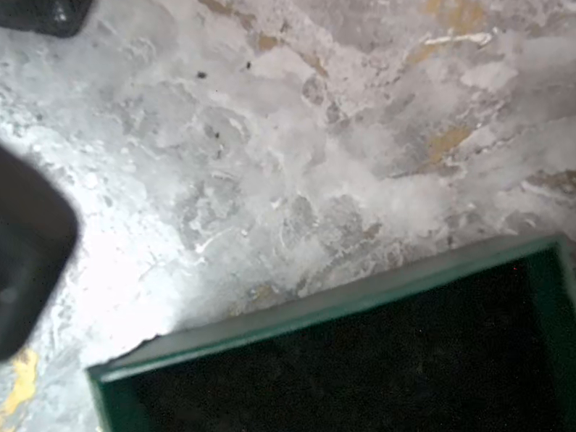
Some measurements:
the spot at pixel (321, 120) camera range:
112 millimeters
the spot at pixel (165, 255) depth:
115 millimeters
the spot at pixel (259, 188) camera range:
113 millimeters
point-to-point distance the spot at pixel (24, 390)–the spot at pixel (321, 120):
91 millimeters
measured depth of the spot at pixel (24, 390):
118 millimeters
